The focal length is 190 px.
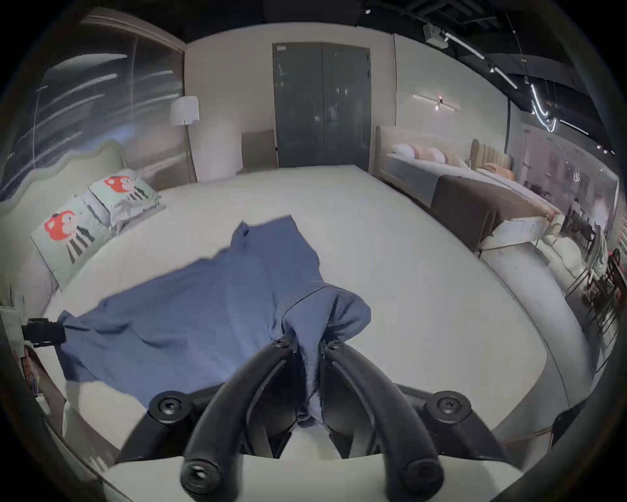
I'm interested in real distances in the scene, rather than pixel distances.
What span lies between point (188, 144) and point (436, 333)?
329.5 centimetres

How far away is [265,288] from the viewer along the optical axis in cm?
28.4

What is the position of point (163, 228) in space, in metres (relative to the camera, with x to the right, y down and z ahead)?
(-0.574, -0.090, 0.558)

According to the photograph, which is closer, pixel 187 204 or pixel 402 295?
pixel 402 295

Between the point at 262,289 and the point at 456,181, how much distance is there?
1.75m

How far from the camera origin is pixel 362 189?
2.633 feet

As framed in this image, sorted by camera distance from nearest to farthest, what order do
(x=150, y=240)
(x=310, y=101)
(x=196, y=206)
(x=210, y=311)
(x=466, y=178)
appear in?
(x=210, y=311)
(x=150, y=240)
(x=196, y=206)
(x=466, y=178)
(x=310, y=101)

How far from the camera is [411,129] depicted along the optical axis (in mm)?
2352

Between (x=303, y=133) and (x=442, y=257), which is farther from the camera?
(x=303, y=133)

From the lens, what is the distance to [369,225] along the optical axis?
515 millimetres

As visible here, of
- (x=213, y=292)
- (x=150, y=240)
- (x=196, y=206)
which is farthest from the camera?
(x=196, y=206)

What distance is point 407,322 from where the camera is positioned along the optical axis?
0.839ft

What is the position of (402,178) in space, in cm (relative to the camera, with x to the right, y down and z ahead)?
(112.6, -92.9, 207.4)

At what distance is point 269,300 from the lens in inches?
10.57

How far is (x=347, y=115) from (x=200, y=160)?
92.13 inches

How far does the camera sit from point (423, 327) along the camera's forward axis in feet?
0.81

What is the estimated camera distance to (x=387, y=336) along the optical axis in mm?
240

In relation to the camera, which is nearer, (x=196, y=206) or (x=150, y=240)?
(x=150, y=240)

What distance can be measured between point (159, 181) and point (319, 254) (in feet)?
7.56

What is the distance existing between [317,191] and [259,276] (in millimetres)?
554

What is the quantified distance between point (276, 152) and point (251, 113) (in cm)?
103.7

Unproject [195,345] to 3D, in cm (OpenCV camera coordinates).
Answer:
(-15.7, 12.5, 19.5)

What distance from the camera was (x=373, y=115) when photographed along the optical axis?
2.28 metres
